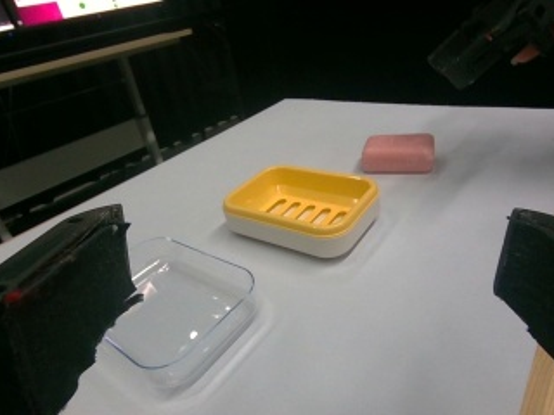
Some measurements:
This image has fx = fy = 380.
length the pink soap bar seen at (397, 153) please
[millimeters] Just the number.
74
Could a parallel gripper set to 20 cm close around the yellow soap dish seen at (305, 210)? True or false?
true
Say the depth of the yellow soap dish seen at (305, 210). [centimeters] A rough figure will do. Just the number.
37
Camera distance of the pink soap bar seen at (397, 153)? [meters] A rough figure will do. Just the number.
0.41
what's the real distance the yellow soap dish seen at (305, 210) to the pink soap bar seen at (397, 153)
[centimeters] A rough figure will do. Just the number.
13
